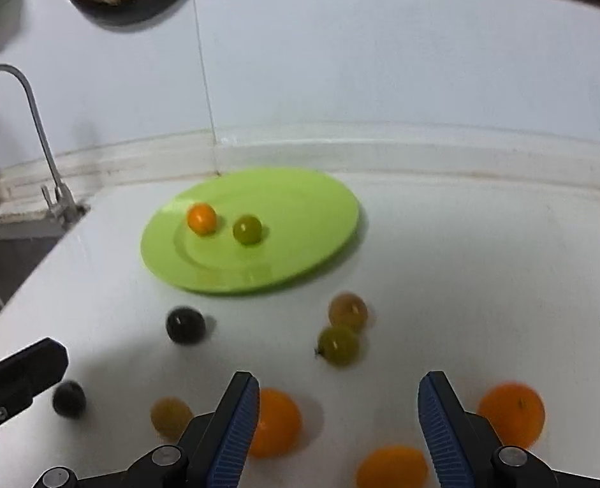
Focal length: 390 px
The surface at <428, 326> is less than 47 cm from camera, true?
Yep

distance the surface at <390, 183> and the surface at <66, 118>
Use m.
0.503

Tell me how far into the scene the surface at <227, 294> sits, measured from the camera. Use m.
0.327

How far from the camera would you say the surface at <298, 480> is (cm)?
19.0

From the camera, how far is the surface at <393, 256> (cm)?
34.6

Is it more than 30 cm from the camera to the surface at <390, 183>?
Yep

